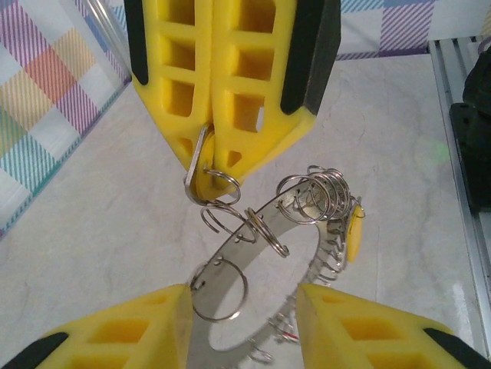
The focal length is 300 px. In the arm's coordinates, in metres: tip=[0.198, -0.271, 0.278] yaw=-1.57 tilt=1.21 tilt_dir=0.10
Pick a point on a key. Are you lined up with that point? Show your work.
Key: at (193, 167)
Where the gripper would land if lowered vertically: below the image
Offset right in the image ≈ -0.005 m
Offset up in the image ≈ 0.023 m
Image right, in the arm's axes = (cos(yaw), sin(yaw)) = (cos(-1.57), sin(-1.57)) = (0.001, -1.000)
Image up, in the arm's axes = (-sin(yaw), cos(yaw)) = (1.000, 0.001)
Move = offset right × image right + offset up × image up = -0.005 × (0.001, -1.000) + 0.023 × (1.000, 0.001) = (0.023, 0.005) m
Target = tip + move = (0.198, -0.271) + (0.023, 0.005) = (0.221, -0.266) m
Length of the move = √(0.023² + 0.005²) = 0.024 m
Lined up (within 0.02 m)? 0.024 ≥ 0.02, so no
